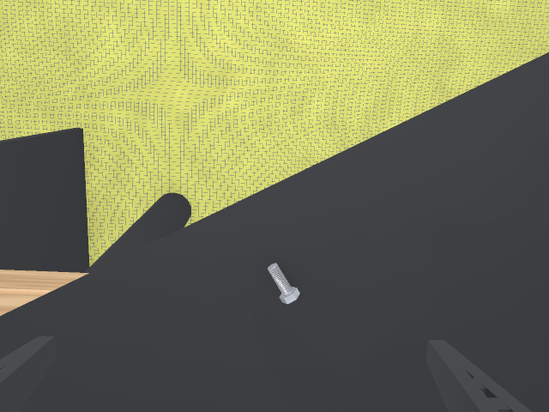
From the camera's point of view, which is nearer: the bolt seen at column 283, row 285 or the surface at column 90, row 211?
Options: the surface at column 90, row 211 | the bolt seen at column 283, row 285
the bolt seen at column 283, row 285
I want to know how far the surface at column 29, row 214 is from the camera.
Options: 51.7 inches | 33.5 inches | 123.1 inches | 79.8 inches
33.5 inches
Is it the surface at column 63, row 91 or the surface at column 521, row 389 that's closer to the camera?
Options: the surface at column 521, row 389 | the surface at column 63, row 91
the surface at column 521, row 389
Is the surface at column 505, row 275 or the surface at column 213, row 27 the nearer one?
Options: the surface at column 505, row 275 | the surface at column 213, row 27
the surface at column 505, row 275
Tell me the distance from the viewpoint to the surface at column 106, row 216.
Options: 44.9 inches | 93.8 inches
44.9 inches
